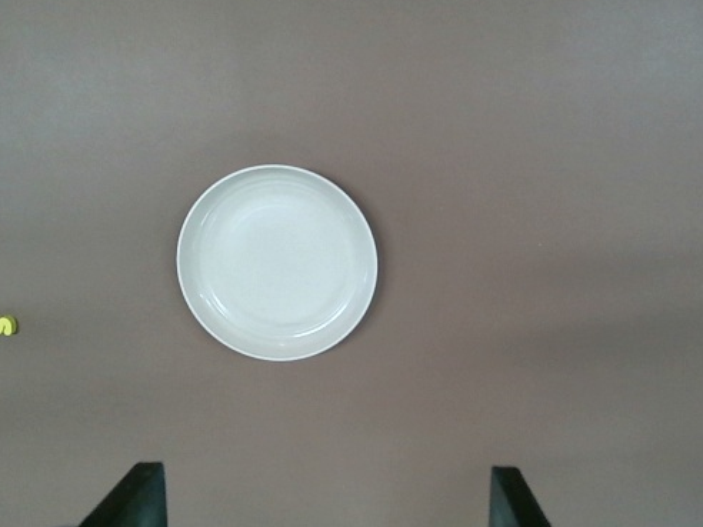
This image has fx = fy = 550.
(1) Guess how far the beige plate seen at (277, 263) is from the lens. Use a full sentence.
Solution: From the viewpoint of this photo, the beige plate seen at (277, 263) is 56.8 centimeters away.
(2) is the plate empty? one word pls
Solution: Yes
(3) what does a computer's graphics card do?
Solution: It renders images and video for display and can speed up parallel computation.
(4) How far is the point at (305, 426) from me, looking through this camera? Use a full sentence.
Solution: Along the camera's viewing axis, the point at (305, 426) is 60.9 centimeters out.
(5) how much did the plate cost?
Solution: Can't tell from a photo.
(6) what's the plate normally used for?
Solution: It's normally used for serving or eating food.
